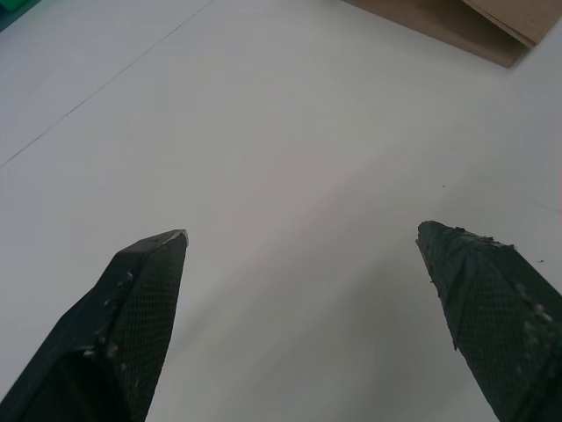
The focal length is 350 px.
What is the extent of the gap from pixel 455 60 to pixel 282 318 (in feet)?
0.531

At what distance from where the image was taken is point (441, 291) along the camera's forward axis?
89mm

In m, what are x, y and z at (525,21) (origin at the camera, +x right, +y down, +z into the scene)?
(0.121, -0.094, 0.171)

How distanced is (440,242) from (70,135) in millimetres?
277

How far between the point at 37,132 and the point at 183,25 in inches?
5.78

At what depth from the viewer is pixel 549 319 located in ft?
0.190

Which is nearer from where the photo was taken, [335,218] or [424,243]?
[424,243]

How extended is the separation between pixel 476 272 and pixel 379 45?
17.3 cm

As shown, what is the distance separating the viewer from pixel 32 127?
0.934 ft

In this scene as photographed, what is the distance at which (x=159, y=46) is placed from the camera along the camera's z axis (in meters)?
0.274

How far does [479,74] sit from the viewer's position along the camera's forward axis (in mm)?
178

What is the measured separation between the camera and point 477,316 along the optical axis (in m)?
0.074

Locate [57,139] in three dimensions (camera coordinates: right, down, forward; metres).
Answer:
(-0.175, -0.056, 0.269)

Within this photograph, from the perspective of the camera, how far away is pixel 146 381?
0.070m

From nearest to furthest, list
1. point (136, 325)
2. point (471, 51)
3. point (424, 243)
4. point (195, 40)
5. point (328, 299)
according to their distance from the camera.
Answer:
point (136, 325), point (424, 243), point (328, 299), point (471, 51), point (195, 40)

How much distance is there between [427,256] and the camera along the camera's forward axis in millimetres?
98

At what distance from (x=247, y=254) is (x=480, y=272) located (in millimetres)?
115

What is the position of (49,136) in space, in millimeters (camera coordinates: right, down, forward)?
(-184, -59, 274)

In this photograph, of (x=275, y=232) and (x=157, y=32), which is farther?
(x=157, y=32)

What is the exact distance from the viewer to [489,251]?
73mm

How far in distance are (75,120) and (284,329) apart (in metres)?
0.239

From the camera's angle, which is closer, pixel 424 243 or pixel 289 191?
pixel 424 243

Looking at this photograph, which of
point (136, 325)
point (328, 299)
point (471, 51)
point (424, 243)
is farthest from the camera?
point (471, 51)
